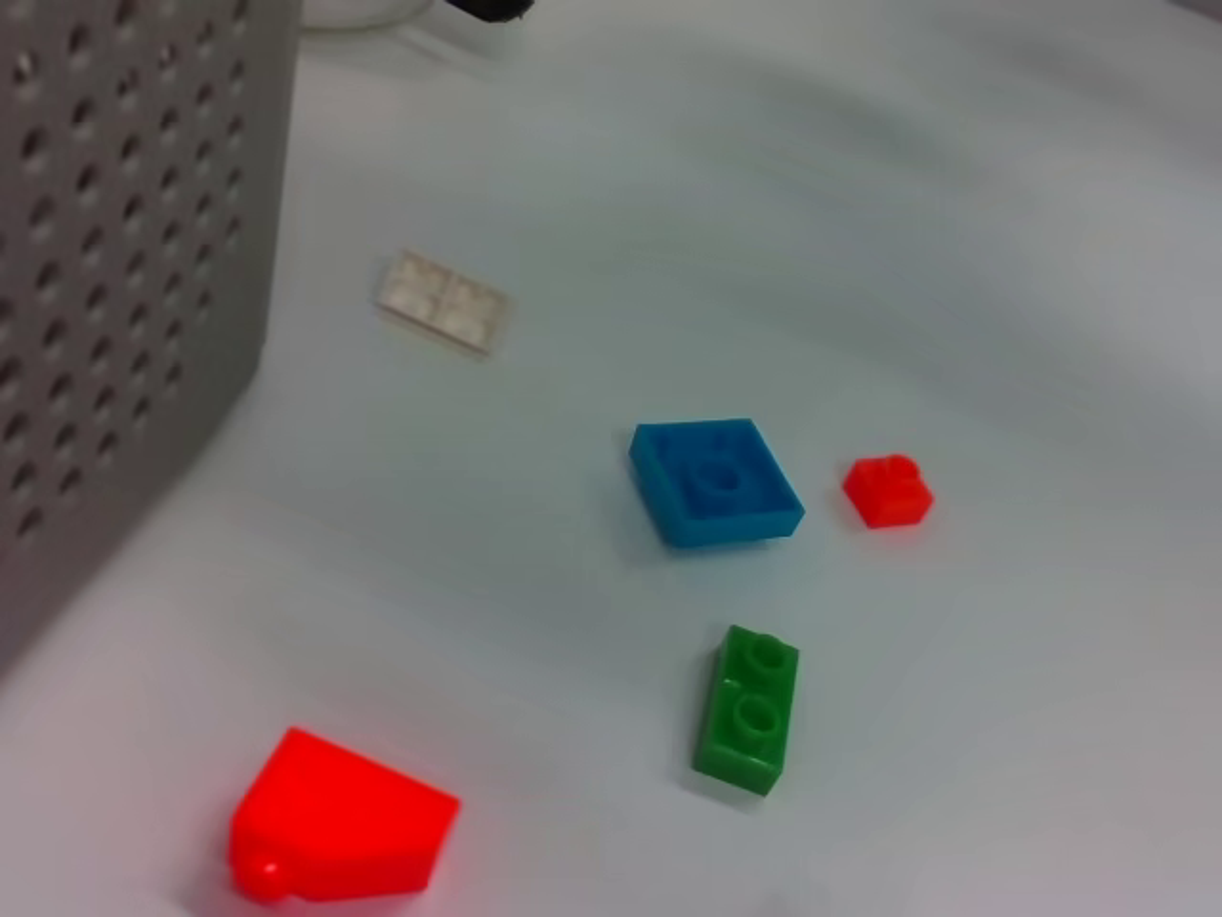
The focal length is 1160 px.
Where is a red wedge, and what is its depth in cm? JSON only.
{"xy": [340, 816], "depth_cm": 18.7}
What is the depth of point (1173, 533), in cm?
32.0
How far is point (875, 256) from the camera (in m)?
0.383
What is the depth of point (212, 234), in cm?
20.5
